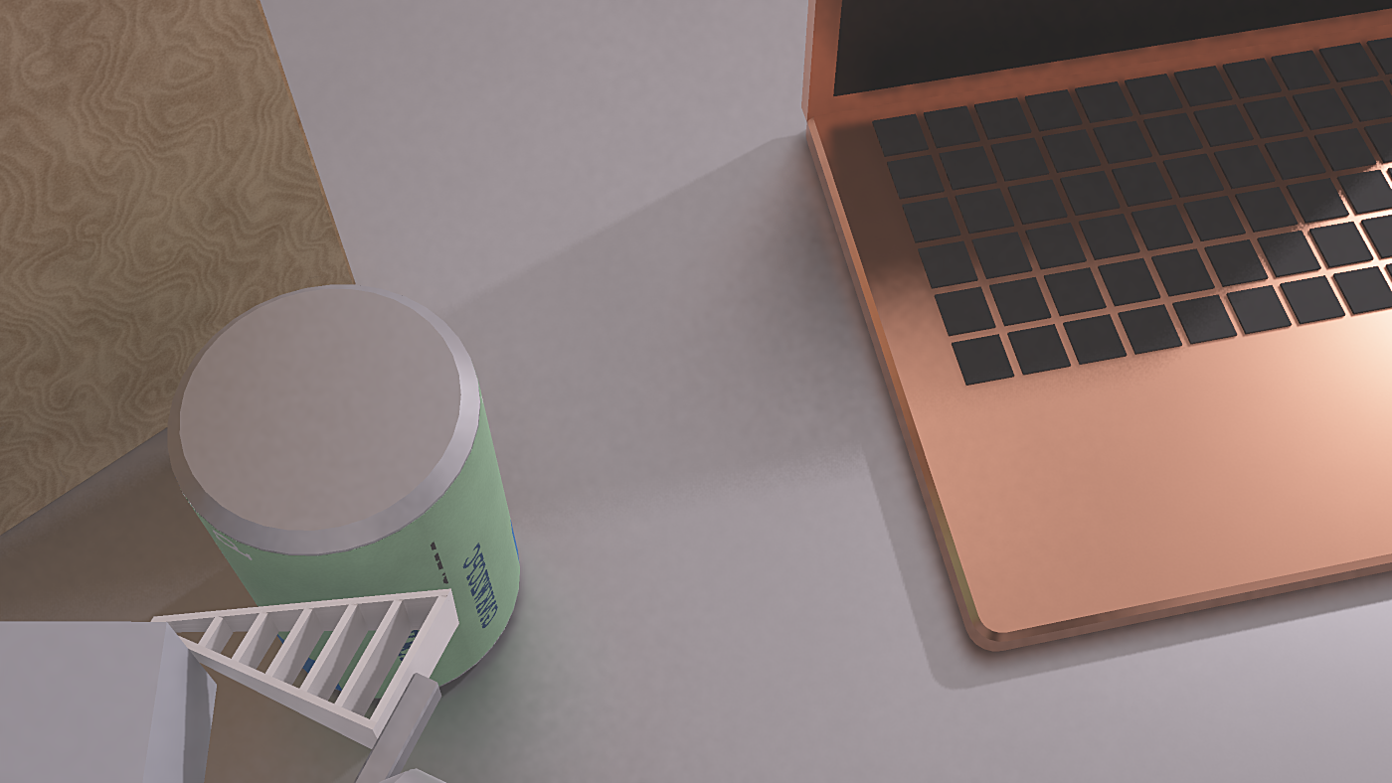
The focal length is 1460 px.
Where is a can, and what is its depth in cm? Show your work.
Position in the image: (349, 463)
Edges: (204, 526), (495, 458)
Span in the image = sqrt((495 - 204)**2 + (526 - 458)**2) = 299 px
Physical span ~ 7.0 cm
Distance from the camera = focal length * physical span / span in the image = 1460 * 7.0 / 299 = 34.2 cm
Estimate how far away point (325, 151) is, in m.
0.524
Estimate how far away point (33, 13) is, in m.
0.329
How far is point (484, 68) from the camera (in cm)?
54.4
